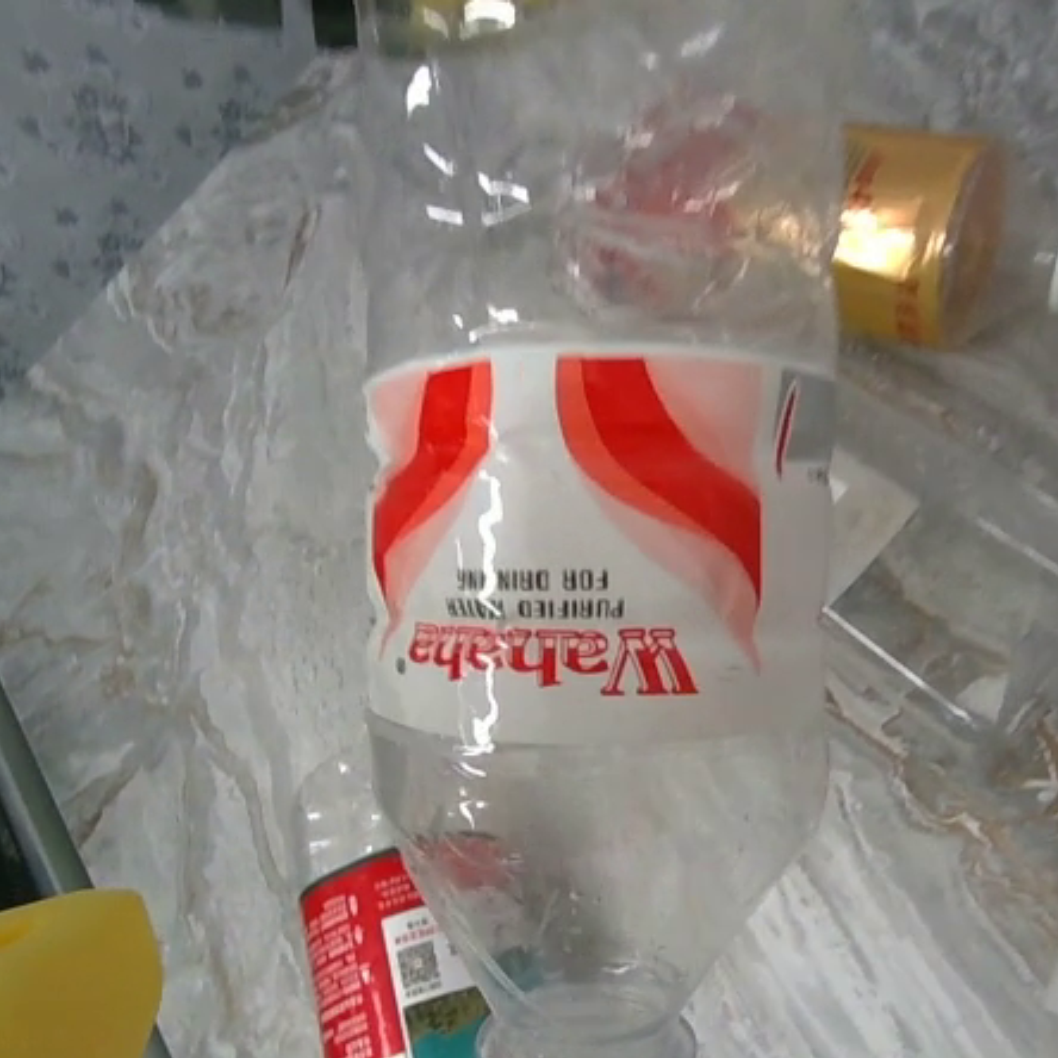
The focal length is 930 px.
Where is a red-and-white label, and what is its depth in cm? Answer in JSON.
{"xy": [596, 525], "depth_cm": 10.8}
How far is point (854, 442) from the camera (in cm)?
32.3
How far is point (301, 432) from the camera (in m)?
0.435
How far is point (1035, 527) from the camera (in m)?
0.288
